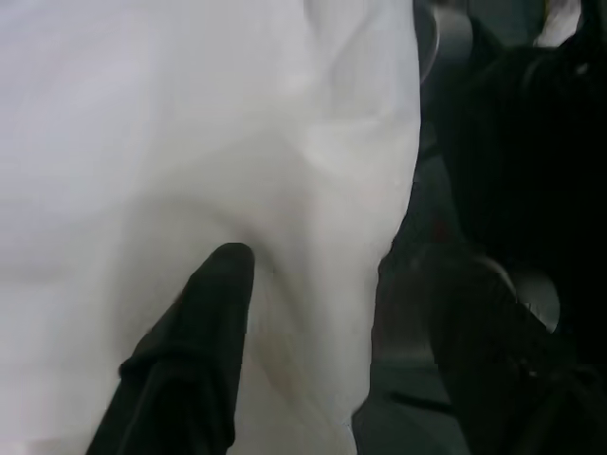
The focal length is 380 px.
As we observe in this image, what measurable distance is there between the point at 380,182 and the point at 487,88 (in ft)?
0.83

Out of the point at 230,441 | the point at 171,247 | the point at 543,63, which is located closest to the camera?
the point at 230,441

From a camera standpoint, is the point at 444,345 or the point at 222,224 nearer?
the point at 444,345

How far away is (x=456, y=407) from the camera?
7.6 centimetres

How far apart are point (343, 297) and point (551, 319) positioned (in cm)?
23.9

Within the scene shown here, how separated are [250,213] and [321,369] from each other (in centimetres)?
4.9

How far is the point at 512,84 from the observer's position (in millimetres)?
296

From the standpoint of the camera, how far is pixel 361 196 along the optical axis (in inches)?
4.75

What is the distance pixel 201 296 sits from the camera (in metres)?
0.07

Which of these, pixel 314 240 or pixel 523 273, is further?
pixel 523 273

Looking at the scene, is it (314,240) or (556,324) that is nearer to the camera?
(314,240)

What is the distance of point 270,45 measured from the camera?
12.8cm

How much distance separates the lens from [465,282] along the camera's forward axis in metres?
0.08

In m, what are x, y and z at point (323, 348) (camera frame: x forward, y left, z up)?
(0.104, -0.006, -0.033)

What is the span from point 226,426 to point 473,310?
2.05 inches

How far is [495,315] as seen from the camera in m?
0.07

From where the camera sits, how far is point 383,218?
119 millimetres

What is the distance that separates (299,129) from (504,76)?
0.26 meters

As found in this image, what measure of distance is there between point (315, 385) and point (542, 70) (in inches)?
11.40

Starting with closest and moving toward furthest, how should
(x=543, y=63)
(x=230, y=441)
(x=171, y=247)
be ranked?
(x=230, y=441) → (x=171, y=247) → (x=543, y=63)

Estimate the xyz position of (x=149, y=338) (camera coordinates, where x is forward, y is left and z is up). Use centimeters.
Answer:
(6.5, 2.7, -1.9)

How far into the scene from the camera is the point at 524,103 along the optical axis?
28.4 centimetres

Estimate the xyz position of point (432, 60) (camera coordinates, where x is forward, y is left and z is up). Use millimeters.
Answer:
(339, -118, 155)
